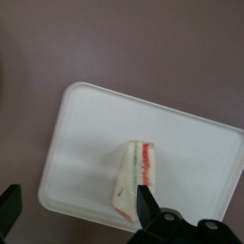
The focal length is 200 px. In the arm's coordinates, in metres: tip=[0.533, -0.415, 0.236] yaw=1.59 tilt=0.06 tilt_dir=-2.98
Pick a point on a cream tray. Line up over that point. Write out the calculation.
Cream tray: pixel (94, 131)
Spot straight below the gripper: (89, 139)
Error right in the picture: about 0.009 m
Error up in the picture: about 0.015 m
Picture right, in the arm's axes = (cos(yaw), sin(yaw)) = (cos(1.59), sin(1.59)) = (-0.019, 1.000)
Picture up, in the arm's axes = (-sin(yaw), cos(yaw)) = (-1.000, -0.019)
Move = error right * picture right + error up * picture up = 0.009 * (-0.019, 1.000) + 0.015 * (-1.000, -0.019) = (-0.015, 0.009) m
Target = tip + move = (0.533, -0.415) + (-0.015, 0.009) = (0.518, -0.406) m
Distance to move = sqrt((-0.015)^2 + 0.009^2) = 0.017 m
Lined up to begin with (within 0.02 m)? 0.017 < 0.02, so yes
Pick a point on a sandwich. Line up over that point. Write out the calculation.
Sandwich: pixel (138, 173)
Spot straight below the gripper: (89, 139)
Error right in the picture: about 0.085 m
Error up in the picture: about -0.054 m
Picture right, in the arm's axes = (cos(yaw), sin(yaw)) = (cos(1.59), sin(1.59)) = (-0.019, 1.000)
Picture up, in the arm's axes = (-sin(yaw), cos(yaw)) = (-1.000, -0.019)
Move = error right * picture right + error up * picture up = 0.085 * (-0.019, 1.000) + (-0.054) * (-1.000, -0.019) = (0.052, 0.086) m
Target = tip + move = (0.533, -0.415) + (0.052, 0.086) = (0.585, -0.329) m
Distance to move = sqrt(0.052^2 + 0.086^2) = 0.100 m
Lined up to begin with (within 0.02 m)? 0.100 >= 0.02, so no
